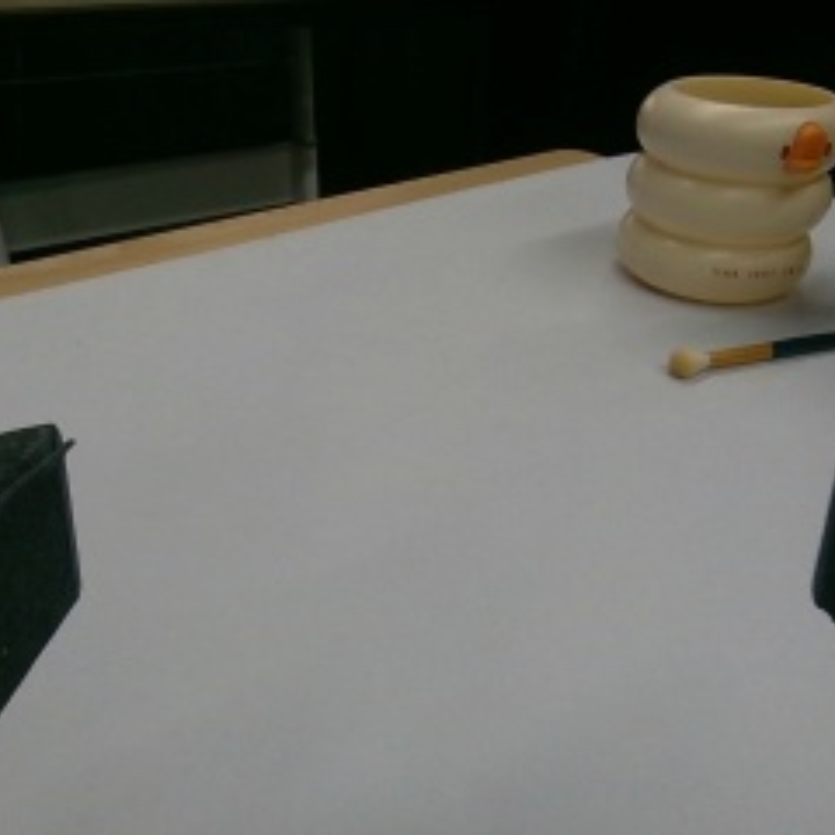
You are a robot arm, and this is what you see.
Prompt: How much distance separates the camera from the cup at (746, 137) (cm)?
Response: 35.1 cm.

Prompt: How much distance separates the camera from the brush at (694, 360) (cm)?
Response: 34.1 cm.

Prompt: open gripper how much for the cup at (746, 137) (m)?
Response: 0.098 m.

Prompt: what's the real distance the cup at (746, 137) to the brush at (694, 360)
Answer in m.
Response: 0.109 m.

